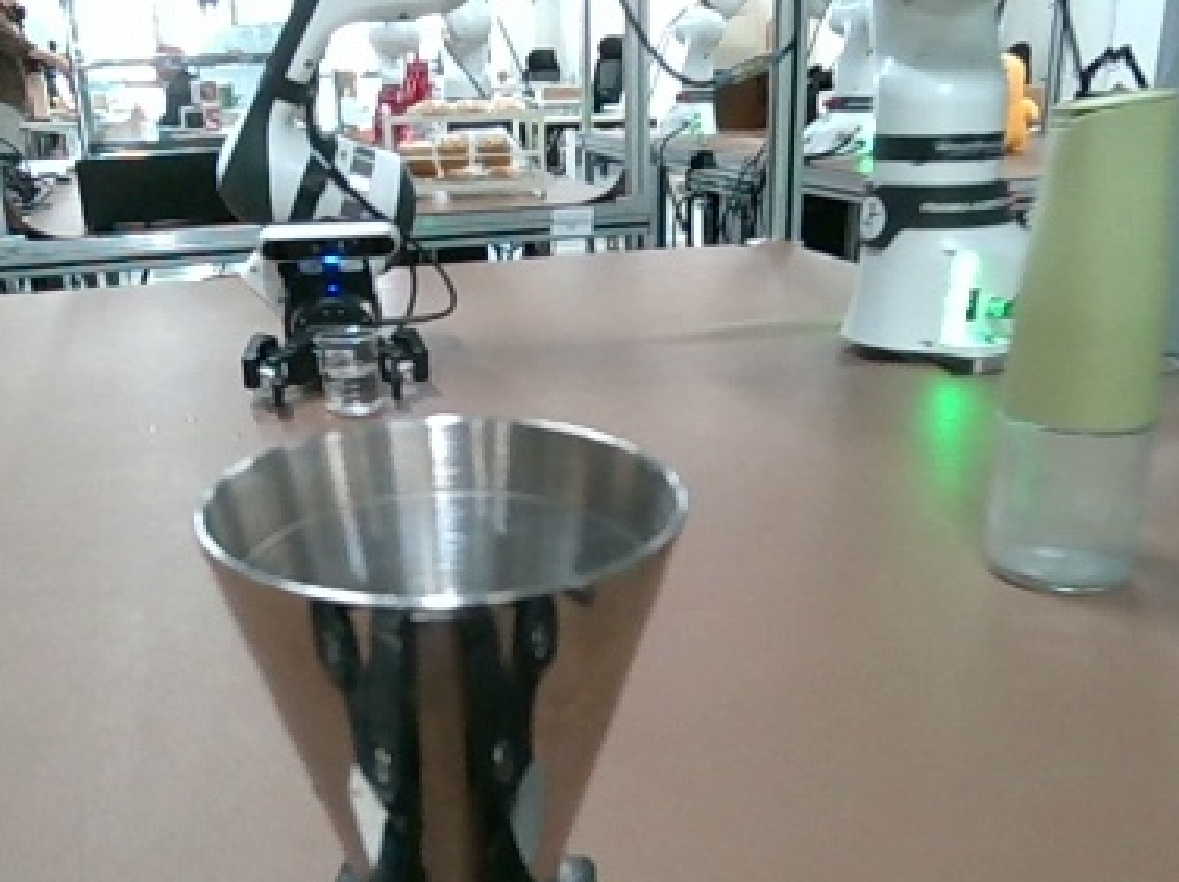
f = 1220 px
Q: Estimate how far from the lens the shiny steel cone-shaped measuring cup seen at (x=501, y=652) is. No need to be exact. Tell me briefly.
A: 10 centimetres from the camera.
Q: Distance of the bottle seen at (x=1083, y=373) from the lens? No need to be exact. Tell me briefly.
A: Roughly 57 centimetres from the viewpoint.
